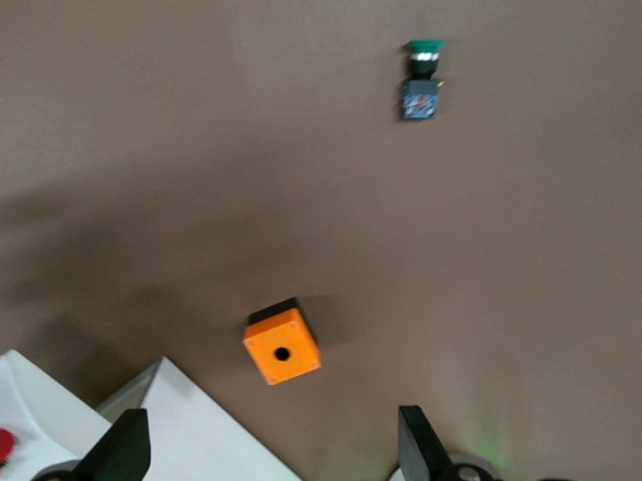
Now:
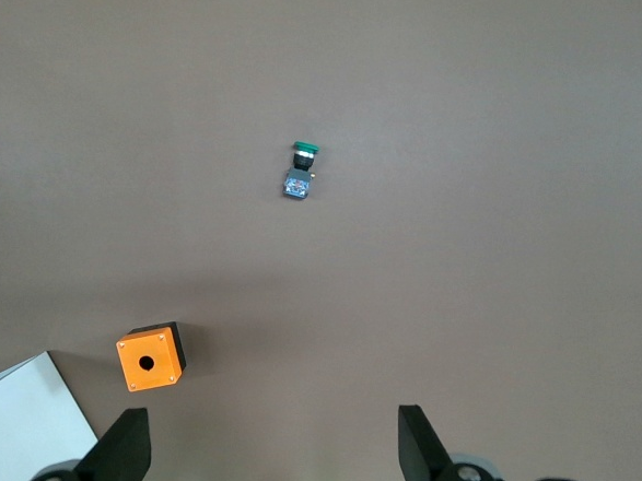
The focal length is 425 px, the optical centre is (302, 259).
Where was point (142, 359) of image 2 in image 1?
[277, 351]
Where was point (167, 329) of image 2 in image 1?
[294, 312]
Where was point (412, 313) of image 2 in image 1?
[577, 228]
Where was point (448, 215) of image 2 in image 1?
[626, 93]
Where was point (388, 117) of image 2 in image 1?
out of view
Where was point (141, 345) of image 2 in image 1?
[273, 338]
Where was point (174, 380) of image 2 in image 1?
[317, 365]
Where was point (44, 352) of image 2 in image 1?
[163, 357]
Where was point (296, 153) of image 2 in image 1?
[413, 58]
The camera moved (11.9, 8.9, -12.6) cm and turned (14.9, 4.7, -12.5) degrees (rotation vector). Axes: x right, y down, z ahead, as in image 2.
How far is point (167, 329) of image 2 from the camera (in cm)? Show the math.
In image 1: (294, 312)
Lens distortion: small
Without the rotation = (294, 312) rotated by (-14.9, -4.7, 12.5) degrees = (232, 423)
Parallax in y = 423 - 329 = 94 px
Pixels from centre = 423 - 259 = 164 px
Depth = (focal length * move down - pixels from centre * move ahead) / parallax = (425 * 8.9 - 164 * (-12.6)) / 94 = (3782.5 - (-2066.4)) / 94 = 5848.9 / 94 = 62.2 cm
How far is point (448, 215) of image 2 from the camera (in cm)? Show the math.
In image 1: (626, 93)
Lens distortion: small
Without the rotation = (626, 93) rotated by (-14.9, -4.7, 12.5) degrees = (576, 278)
Parallax in x = 576 - 448 = 128 px
Pixels from centre = 576 - 302 = 274 px
Depth = (focal length * move right - pixels from centre * move ahead) / parallax = (425 * 11.9 - 274 * (-12.6)) / 128 = (5057.5 - (-3452.4)) / 128 = 8509.9 / 128 = 66.5 cm
